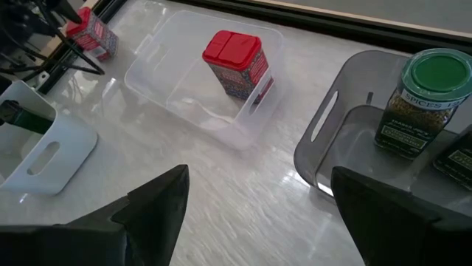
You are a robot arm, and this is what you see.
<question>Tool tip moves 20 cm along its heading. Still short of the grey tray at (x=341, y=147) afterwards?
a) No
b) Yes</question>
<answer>a</answer>
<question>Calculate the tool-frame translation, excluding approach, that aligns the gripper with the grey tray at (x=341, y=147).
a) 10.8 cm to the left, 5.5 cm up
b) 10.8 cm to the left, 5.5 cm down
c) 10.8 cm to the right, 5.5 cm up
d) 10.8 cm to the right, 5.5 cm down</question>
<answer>d</answer>
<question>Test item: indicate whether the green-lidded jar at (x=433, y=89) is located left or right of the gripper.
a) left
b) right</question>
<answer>b</answer>
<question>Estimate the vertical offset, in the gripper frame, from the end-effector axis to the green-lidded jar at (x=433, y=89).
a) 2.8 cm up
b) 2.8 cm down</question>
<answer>a</answer>
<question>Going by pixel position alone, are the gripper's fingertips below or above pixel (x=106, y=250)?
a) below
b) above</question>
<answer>b</answer>
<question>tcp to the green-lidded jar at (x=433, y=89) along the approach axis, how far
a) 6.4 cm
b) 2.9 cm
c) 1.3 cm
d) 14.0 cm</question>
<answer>a</answer>
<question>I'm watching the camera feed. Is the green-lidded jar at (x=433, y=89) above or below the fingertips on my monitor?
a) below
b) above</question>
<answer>b</answer>
